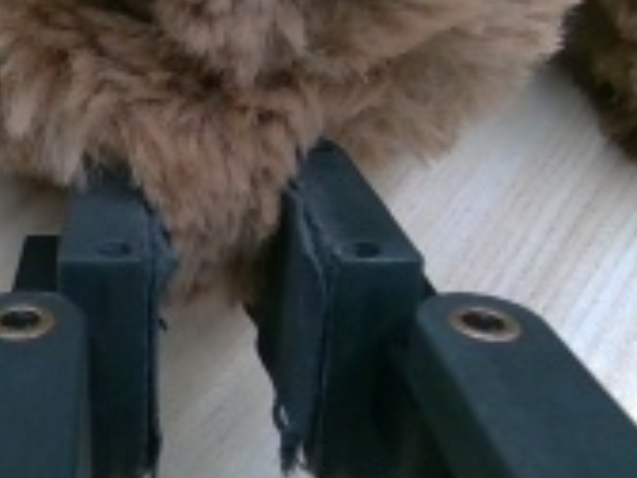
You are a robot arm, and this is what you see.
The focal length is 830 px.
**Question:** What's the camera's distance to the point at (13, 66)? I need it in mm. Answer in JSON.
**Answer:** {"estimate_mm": 80}

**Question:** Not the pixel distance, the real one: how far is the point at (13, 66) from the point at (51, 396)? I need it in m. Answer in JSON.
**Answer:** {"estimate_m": 0.037}

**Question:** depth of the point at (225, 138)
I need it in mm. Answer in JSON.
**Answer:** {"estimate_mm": 89}

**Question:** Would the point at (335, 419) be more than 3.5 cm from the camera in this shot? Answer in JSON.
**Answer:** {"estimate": true}

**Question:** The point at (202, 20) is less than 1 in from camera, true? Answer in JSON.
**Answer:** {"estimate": false}

